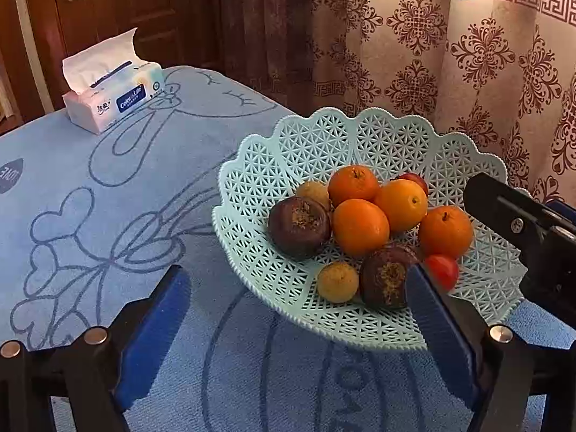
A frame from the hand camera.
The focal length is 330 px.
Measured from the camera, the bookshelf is 35 inches away.
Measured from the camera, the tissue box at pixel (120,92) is 15 inches away.
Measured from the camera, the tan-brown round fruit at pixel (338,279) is 7 inches away.
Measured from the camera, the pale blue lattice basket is 11 inches away.
